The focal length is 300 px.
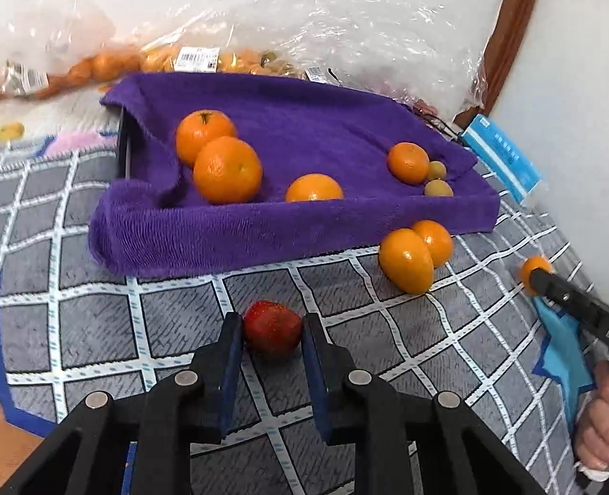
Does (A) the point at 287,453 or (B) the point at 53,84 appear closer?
(A) the point at 287,453

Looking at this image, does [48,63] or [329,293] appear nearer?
[329,293]

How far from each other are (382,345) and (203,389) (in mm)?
102

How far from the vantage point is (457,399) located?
66 mm

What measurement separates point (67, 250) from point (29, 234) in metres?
0.034

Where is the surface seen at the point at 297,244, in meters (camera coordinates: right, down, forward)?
(-0.004, -0.002, 0.156)

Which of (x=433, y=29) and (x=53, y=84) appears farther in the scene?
(x=433, y=29)

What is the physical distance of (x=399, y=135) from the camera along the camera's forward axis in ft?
1.109

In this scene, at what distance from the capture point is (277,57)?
0.343 m

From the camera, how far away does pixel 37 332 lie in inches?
3.41

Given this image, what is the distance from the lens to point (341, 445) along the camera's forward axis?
4.01 inches

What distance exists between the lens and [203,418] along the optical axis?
61mm

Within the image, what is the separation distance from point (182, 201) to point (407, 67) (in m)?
0.373

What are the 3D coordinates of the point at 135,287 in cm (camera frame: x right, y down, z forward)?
(-7.9, 1.9, 12.3)

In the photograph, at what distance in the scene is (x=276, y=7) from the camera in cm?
31.2

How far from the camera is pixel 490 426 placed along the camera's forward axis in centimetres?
12.3

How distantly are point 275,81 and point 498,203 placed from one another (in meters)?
0.265

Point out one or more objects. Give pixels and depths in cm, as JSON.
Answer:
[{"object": "purple towel-lined tray", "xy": [228, 234], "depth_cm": 13.1}, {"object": "small red fruit", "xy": [273, 332], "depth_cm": 11.0}]
